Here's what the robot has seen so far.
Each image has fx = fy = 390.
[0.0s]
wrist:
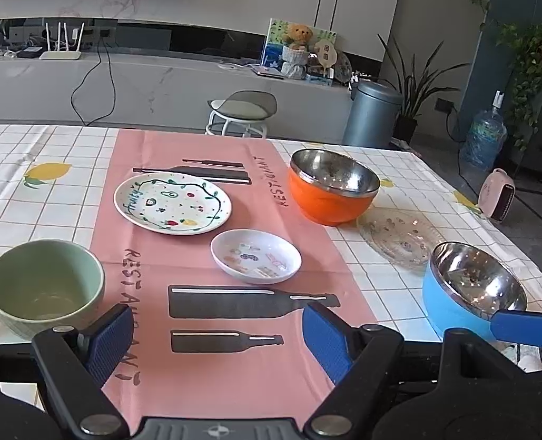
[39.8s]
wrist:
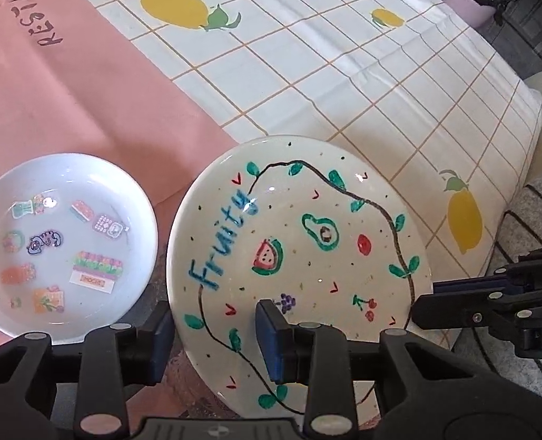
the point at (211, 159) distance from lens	22 cm
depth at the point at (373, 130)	28 cm
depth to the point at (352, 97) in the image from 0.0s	198 cm
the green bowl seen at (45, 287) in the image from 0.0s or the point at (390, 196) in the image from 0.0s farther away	The point at (390, 196) in the image from 0.0s
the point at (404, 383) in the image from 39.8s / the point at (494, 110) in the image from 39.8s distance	39 cm
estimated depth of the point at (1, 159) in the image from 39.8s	18 cm
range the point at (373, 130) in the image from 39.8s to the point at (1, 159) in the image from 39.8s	25 cm
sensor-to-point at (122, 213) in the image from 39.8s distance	18 cm
